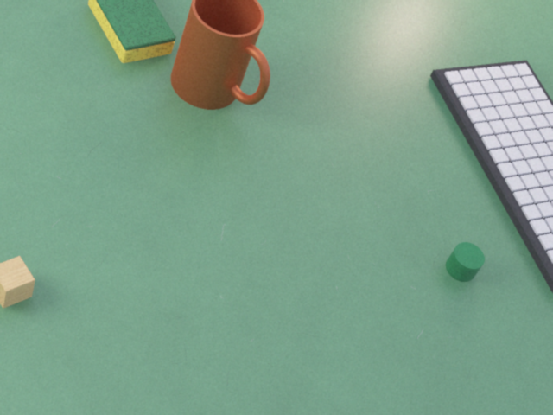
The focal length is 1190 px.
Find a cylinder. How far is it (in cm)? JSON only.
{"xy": [465, 262], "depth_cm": 116.8}
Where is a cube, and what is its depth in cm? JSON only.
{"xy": [15, 282], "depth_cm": 101.5}
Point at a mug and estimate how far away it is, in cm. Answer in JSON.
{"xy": [219, 54], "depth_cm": 116.9}
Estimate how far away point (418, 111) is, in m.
1.314
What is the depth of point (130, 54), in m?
1.231
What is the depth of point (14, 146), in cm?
113.7
